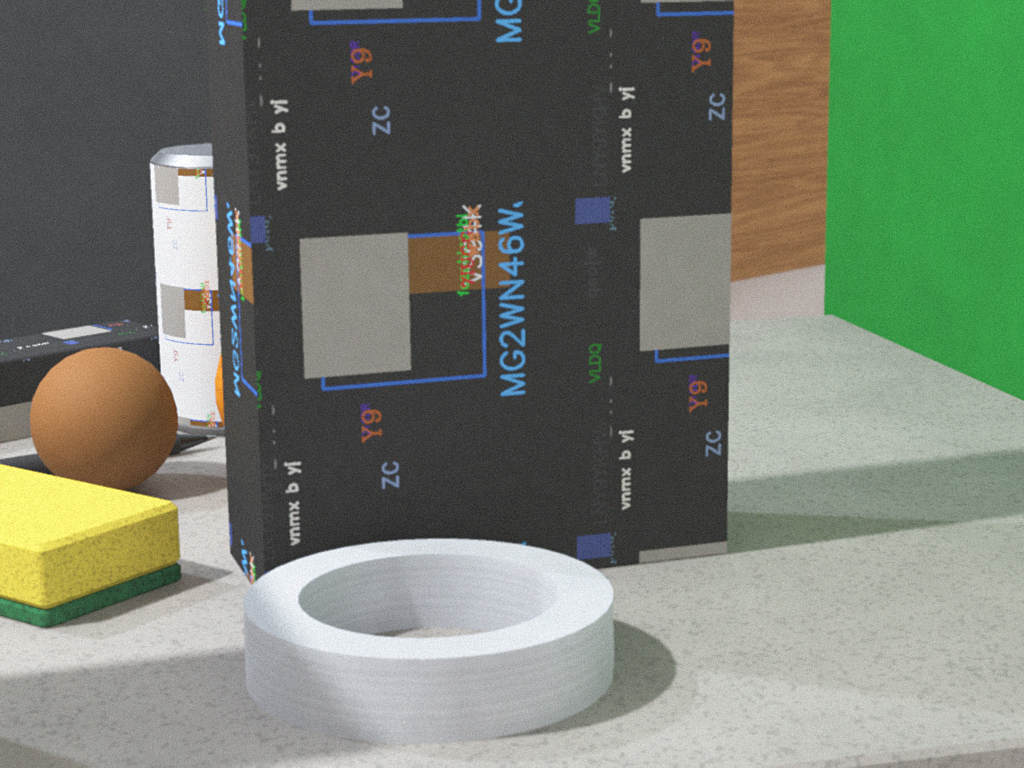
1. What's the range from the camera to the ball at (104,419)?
74.1 cm
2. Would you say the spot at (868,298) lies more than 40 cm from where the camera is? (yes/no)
yes
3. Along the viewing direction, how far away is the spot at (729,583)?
65.4 cm
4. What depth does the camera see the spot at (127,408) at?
74.4 cm
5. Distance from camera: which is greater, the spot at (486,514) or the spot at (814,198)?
the spot at (814,198)
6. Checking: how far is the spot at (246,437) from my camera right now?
64.2 cm
